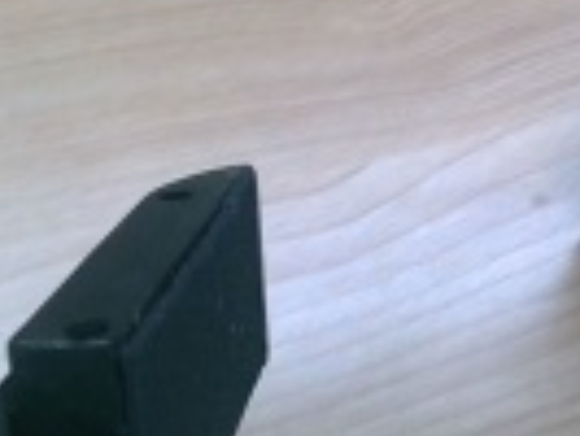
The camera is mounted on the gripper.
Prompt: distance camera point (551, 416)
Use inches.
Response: 8 inches, roughly.

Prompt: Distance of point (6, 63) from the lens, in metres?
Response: Maybe 0.24 metres.

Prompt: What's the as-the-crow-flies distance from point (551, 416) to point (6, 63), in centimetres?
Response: It's about 15 centimetres.

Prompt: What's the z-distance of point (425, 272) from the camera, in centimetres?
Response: Close to 21 centimetres.

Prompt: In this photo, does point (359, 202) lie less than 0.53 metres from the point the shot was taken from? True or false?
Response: true

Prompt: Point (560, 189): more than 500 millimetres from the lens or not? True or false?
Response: false

